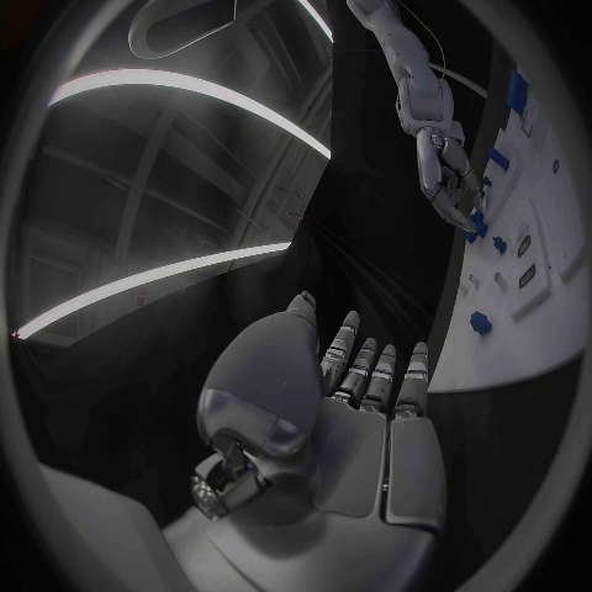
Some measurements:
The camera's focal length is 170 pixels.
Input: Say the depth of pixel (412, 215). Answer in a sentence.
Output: In this image, the depth of pixel (412, 215) is roughly 98.3 cm.
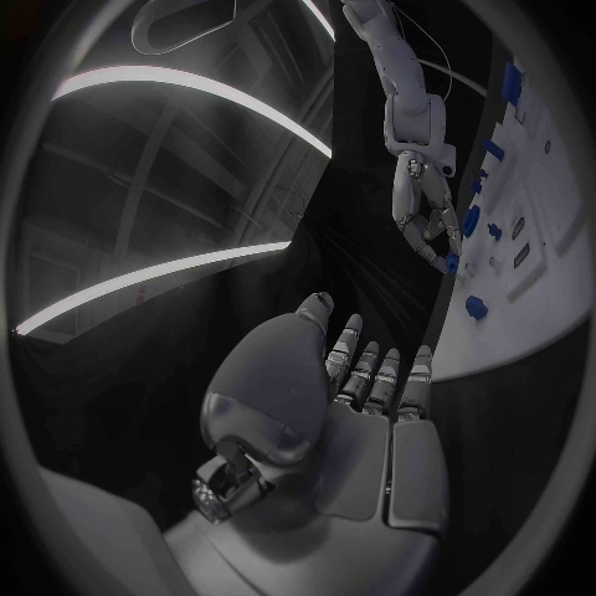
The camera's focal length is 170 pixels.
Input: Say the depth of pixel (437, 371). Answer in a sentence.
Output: In this image, the depth of pixel (437, 371) is roughly 15.5 cm.
